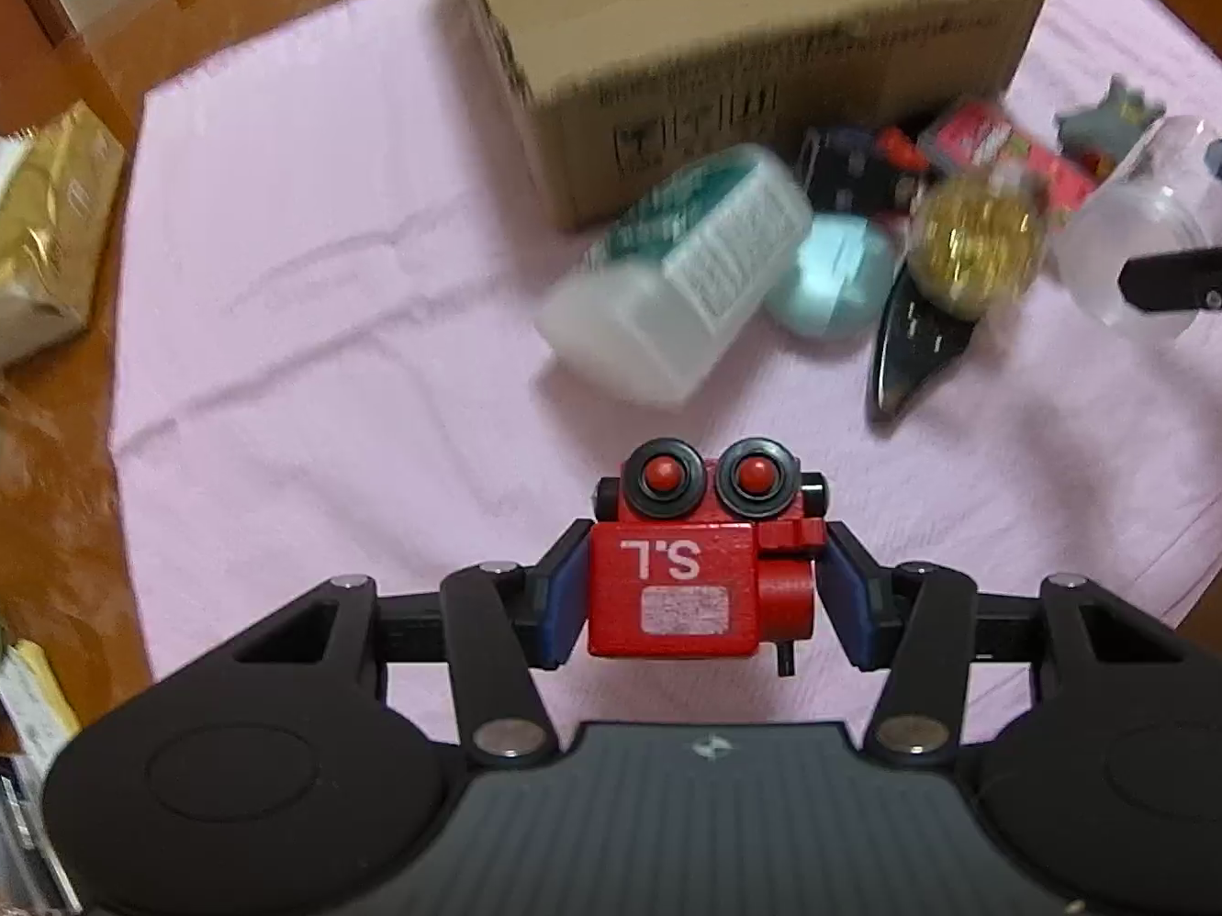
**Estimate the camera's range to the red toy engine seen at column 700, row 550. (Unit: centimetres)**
13.4

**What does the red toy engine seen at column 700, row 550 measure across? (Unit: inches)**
1.8

